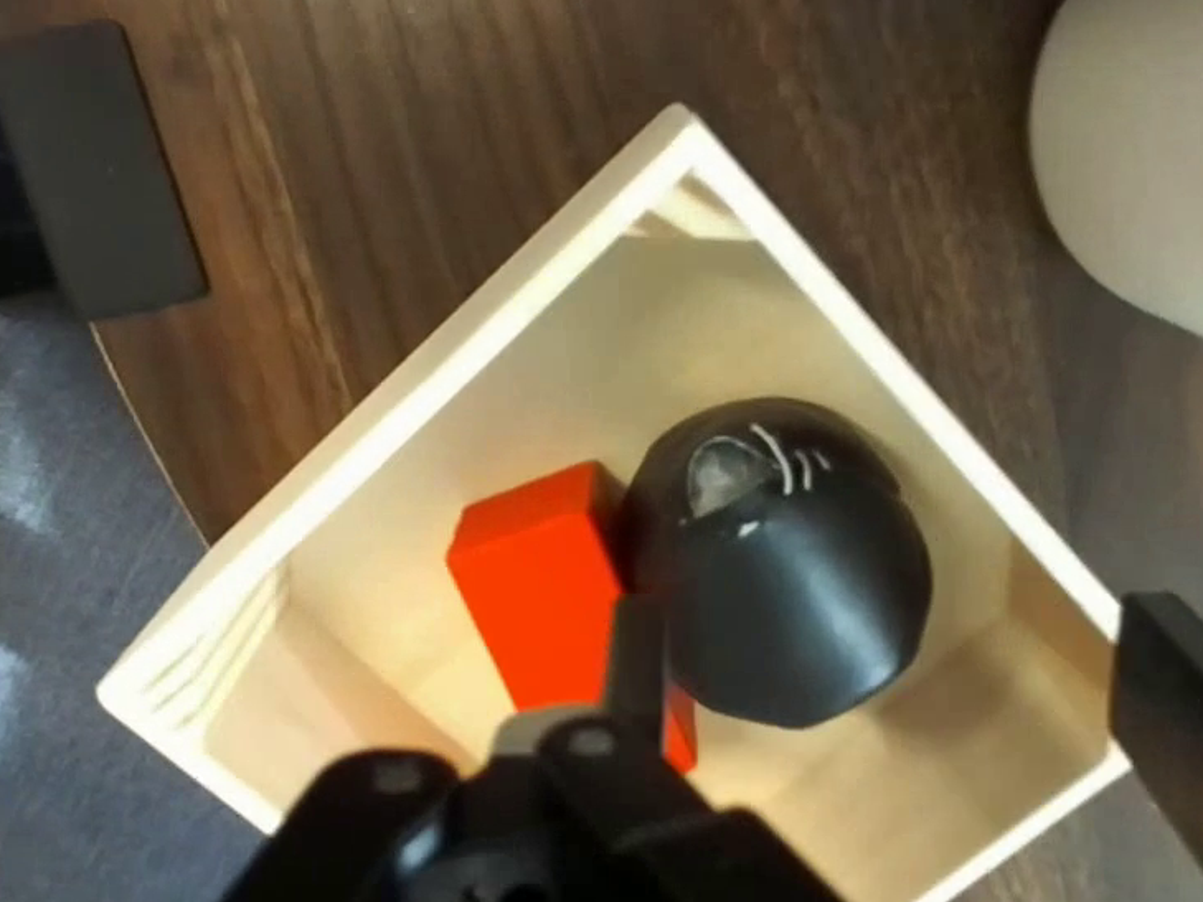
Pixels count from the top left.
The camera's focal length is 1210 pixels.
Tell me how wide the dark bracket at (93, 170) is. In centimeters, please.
2.7
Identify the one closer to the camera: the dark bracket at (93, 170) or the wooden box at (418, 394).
wooden box
